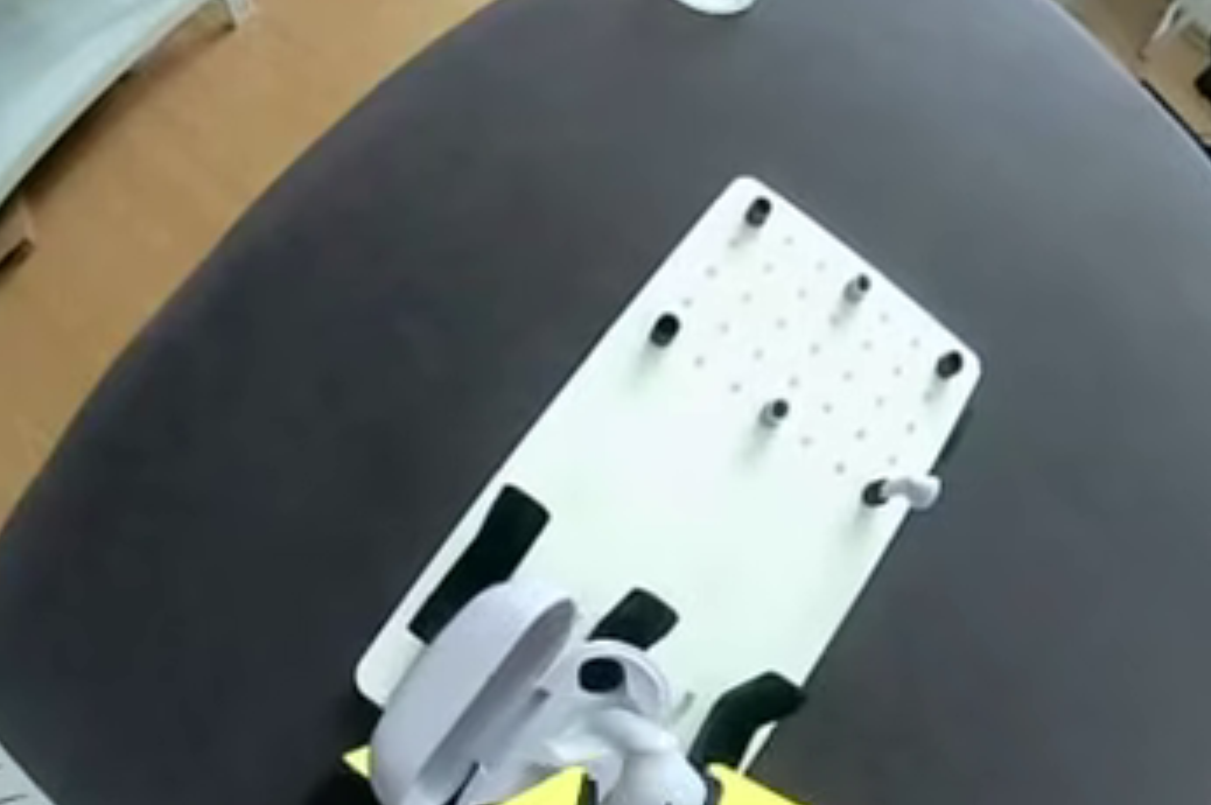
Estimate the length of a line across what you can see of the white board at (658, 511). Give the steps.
True span ≈ 15.6 cm
Edge pixels: (541, 418), (823, 642)
Span in the image = √((823 − 541)² + (642 − 418)²) = 360 px
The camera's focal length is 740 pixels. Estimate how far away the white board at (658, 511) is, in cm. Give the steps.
Depth = focal length × true span / span in the image = 740 × 15.6 / 360 = 32.1 cm
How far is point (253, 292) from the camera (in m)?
0.291
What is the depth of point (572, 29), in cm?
34.0
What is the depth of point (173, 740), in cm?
26.0
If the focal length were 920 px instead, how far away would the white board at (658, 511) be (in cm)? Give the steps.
Depth = focal length × true span / span in the image = 920 × 15.6 / 360 = 39.9 cm
